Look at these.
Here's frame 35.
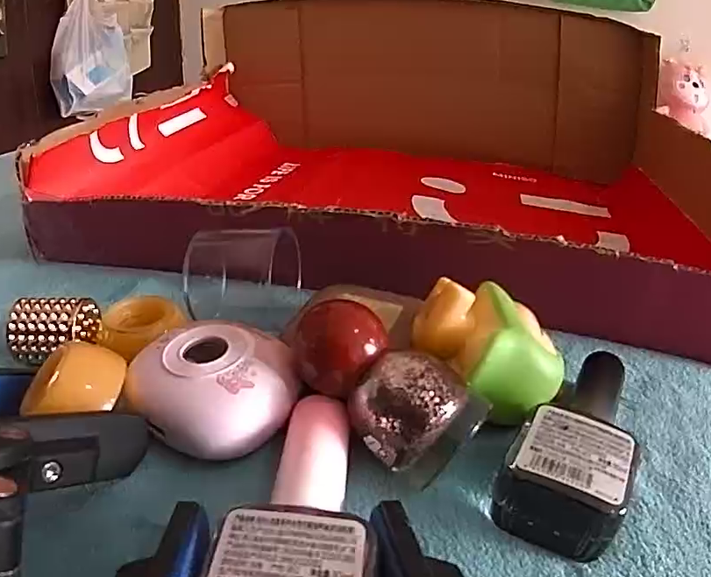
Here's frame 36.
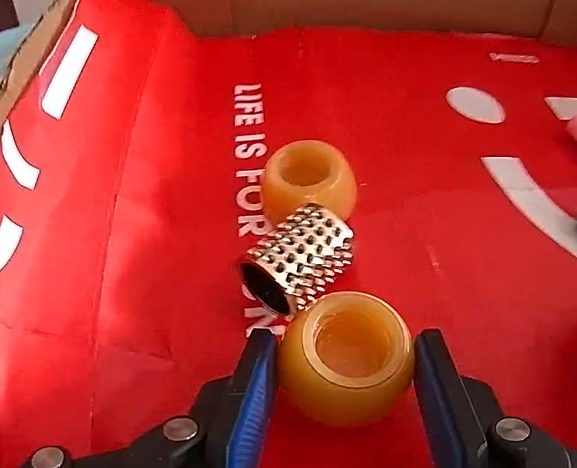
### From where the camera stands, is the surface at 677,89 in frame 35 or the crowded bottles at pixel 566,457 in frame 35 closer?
the crowded bottles at pixel 566,457 in frame 35

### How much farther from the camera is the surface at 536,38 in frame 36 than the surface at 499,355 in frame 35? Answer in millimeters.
125 mm

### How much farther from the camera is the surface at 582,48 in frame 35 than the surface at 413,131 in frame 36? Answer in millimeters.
169 mm

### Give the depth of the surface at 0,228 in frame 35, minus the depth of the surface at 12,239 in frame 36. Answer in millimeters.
191 mm

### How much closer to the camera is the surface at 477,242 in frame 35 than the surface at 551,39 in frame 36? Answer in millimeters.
72 mm

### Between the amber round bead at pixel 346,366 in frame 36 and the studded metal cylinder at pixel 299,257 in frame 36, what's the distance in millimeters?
37 mm

